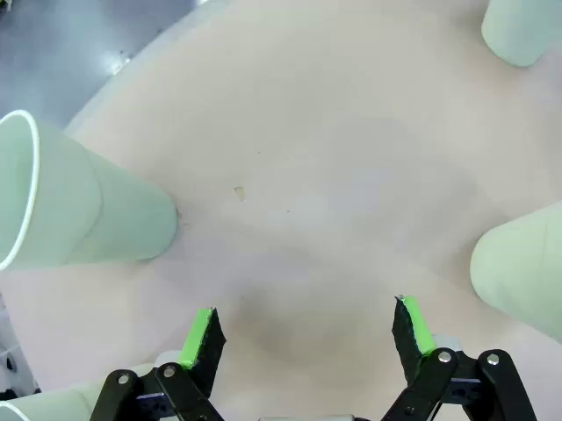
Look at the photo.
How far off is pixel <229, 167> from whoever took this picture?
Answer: 264 mm.
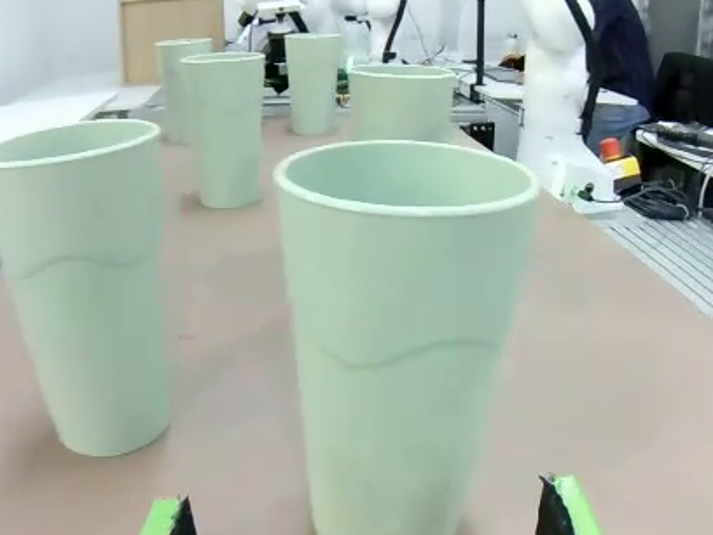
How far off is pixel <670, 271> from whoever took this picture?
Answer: 890 mm.
